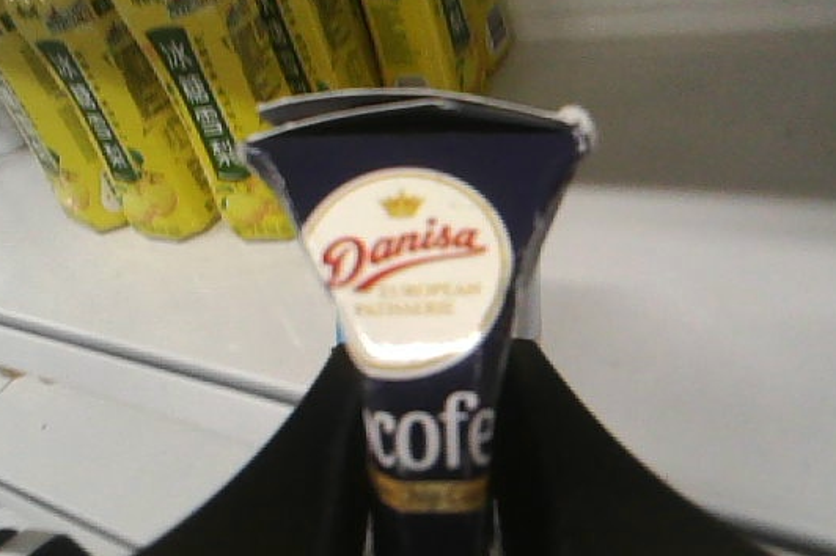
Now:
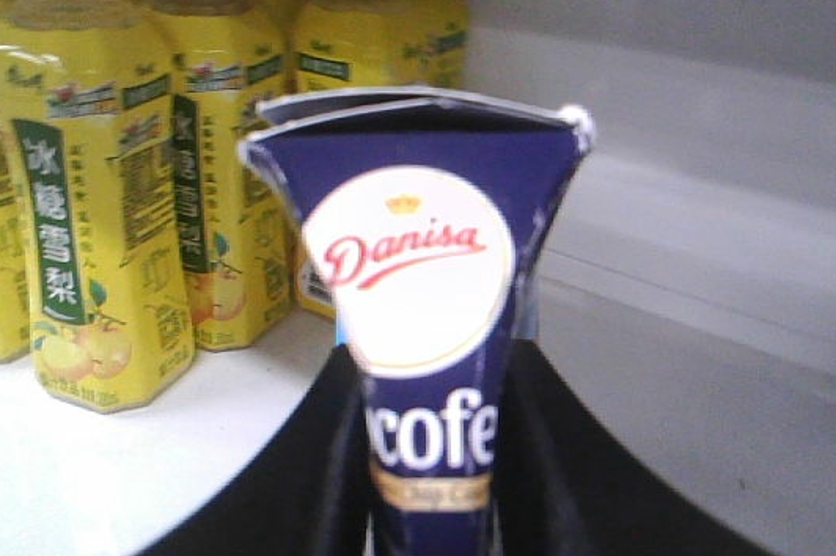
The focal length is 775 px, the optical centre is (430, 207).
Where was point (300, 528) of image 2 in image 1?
on the gripper
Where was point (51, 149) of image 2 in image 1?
[181, 45]
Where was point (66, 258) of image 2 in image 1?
[221, 130]
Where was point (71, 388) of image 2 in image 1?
[258, 229]
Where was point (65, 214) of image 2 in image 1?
[208, 94]
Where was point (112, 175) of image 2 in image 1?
[230, 52]
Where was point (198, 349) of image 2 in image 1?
hidden
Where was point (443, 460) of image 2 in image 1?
moved
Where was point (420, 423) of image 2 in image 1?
moved
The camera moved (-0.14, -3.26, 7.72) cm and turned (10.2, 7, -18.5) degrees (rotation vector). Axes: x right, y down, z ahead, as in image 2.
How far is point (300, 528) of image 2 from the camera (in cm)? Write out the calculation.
In image 1: it moves with the camera, so can't triangulate
Estimated depth ≈ 6.9 cm
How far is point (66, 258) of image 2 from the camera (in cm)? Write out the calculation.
In image 1: (221, 130)
Lens distortion: small
With the camera's turn undone = (221, 130) rotated by (-10.2, -7, 18.5) degrees = (134, 186)
Shift in y = 186 - 258 = -72 px
Pixels from centre = 186 - 207 = -21 px
Depth = (focal length * move down - pixels from centre * move ahead) / shift = (775 * (-3.26) - (-21) * 7.72) / (-72) = (-2526.5 - (-162.12)) / (-72) = -2364.38 / (-72) = 32.8 cm
